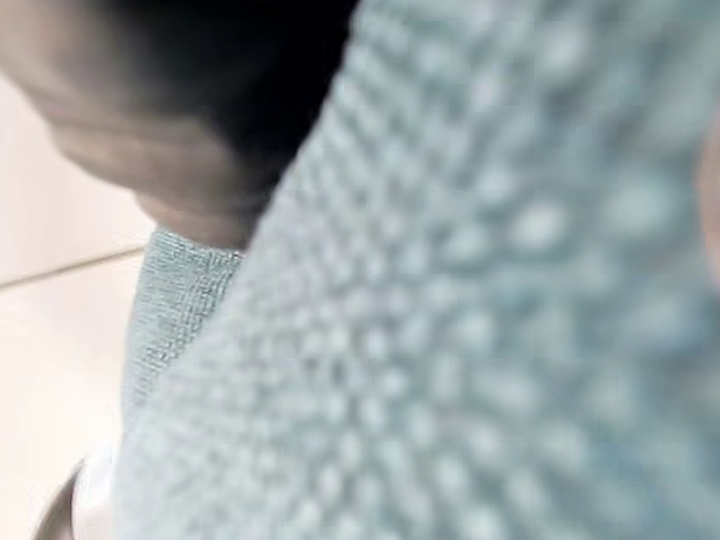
What's the distance from my viewpoint to the spot at (x=60, y=108)?
=> 0.086 m
Next, the distance between the spot at (x=256, y=268) and the spot at (x=633, y=515).
=> 0.064 m
For this photo, is the spot at (x=530, y=461) or the spot at (x=289, y=167) closer to the camera?
=> The spot at (x=530, y=461)
